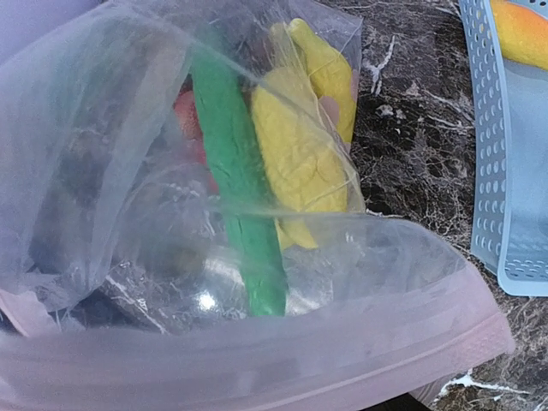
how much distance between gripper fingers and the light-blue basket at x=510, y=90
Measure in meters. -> 0.310 m
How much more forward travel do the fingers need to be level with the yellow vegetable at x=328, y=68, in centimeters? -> 14.4 cm
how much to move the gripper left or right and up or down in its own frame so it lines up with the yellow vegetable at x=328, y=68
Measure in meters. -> 0.042 m to the right, 0.094 m up
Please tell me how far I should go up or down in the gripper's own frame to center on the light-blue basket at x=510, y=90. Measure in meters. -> 0.102 m up
